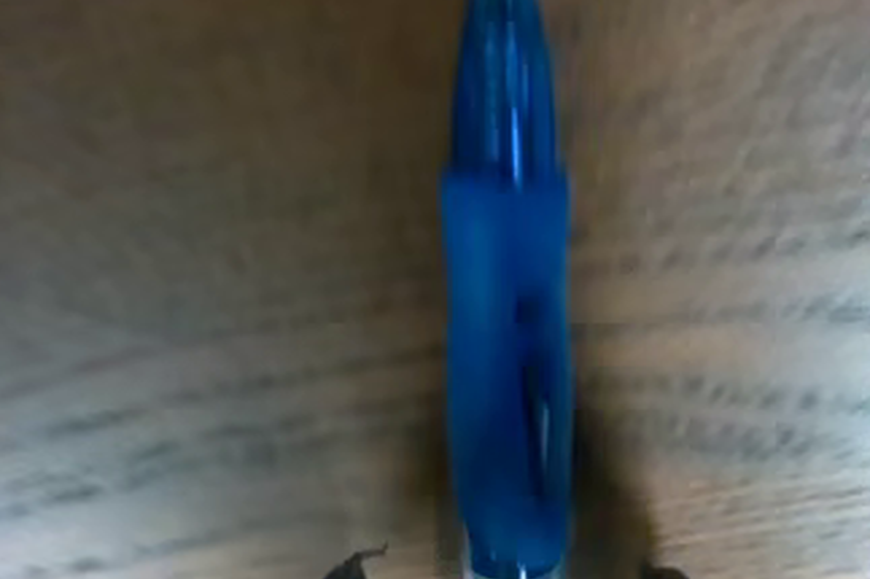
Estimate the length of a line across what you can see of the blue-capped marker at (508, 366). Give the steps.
Physical size: about 1.1 cm
Opposite edges: (449, 368), (570, 365)
Size in pixels = sqrt((570 - 449)^2 + (368 - 365)^2) = 121 px
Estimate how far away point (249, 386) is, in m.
0.093
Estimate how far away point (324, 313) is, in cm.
8.9
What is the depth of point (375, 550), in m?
0.101
